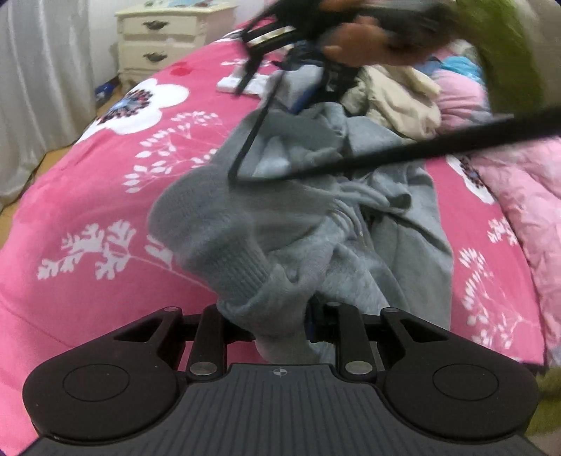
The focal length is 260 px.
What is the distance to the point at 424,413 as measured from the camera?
0.135 ft

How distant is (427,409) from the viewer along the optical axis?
42 millimetres

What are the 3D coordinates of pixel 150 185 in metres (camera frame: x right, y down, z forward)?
(-0.165, -0.058, 0.295)

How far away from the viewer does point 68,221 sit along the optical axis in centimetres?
23.7

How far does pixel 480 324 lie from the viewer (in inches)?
11.91

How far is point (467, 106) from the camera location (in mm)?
498

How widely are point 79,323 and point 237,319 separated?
0.686 ft

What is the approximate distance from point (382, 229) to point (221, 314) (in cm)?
29.2

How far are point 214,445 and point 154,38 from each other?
4.806ft

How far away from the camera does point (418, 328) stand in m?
0.081

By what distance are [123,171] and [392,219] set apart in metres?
0.375

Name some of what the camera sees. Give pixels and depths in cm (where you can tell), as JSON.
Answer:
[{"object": "pink quilt", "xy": [526, 196]}, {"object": "black cable", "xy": [403, 151]}, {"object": "cream nightstand", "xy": [165, 39], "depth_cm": 91.9}, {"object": "grey sweatshirt", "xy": [368, 225]}]

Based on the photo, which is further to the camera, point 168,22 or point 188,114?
point 168,22

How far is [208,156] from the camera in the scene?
34.6 cm

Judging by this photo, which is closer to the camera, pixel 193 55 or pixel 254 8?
pixel 193 55

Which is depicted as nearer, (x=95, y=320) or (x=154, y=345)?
(x=154, y=345)

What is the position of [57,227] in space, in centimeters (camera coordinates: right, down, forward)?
(-27.1, -0.6, 22.8)

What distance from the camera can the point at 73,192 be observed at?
0.853 feet
